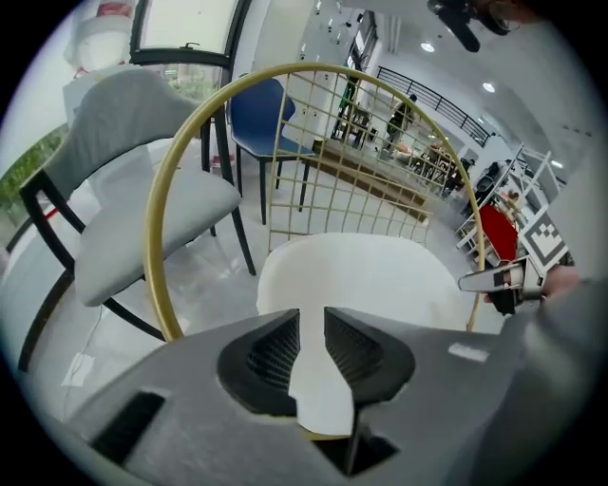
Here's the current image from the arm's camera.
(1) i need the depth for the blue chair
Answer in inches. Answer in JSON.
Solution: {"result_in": 27.2}
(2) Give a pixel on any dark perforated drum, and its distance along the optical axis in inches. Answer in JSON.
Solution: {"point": null, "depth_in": null}
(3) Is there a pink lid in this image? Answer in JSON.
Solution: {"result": false}
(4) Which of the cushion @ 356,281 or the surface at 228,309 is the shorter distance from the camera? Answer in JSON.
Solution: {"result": "cushion @ 356,281"}
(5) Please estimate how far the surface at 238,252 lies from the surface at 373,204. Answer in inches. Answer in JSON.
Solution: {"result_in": 54.6}
